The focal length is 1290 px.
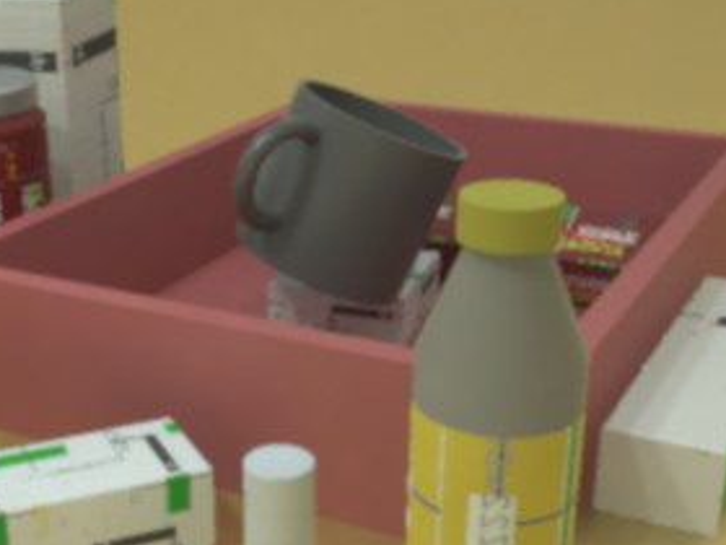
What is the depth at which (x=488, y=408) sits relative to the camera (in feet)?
1.22

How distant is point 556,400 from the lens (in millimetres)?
374

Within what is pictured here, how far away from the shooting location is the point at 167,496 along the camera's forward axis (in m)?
0.47

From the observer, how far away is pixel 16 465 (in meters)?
0.47

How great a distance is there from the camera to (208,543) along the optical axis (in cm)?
48.1

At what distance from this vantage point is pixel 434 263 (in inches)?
28.29

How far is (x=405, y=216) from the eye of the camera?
0.61 meters
